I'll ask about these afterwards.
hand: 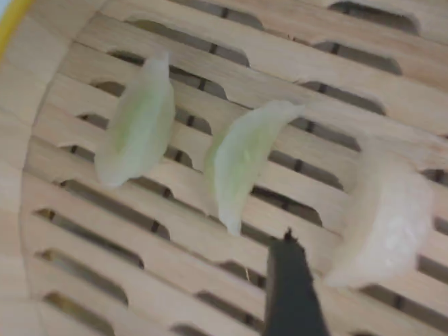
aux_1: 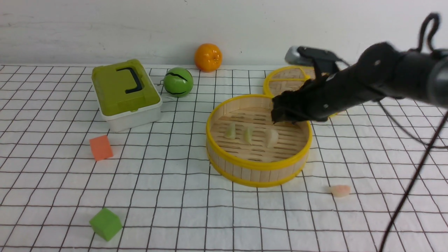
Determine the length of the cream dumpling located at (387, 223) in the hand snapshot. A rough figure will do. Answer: roughly 4 centimetres
